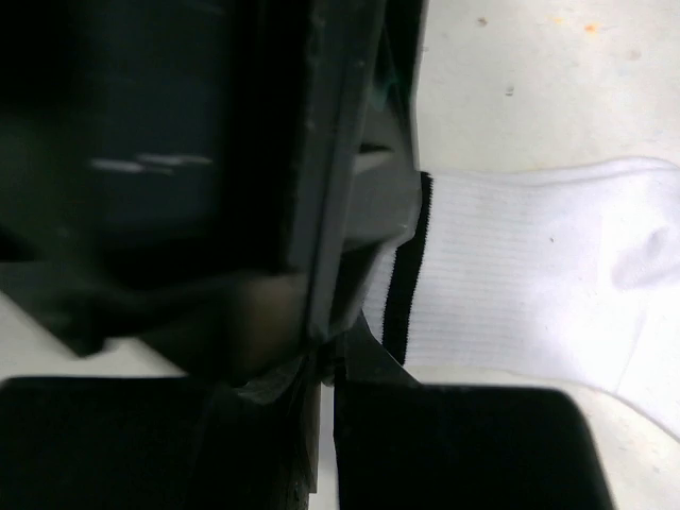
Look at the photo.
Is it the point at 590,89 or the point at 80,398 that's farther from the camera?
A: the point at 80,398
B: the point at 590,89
B: the point at 590,89
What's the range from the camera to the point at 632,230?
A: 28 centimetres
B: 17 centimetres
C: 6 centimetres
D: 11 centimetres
B: 17 centimetres
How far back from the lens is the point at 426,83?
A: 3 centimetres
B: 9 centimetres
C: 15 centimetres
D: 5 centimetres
C: 15 centimetres
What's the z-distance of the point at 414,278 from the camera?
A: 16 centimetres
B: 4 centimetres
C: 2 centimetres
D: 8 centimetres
A: 16 centimetres
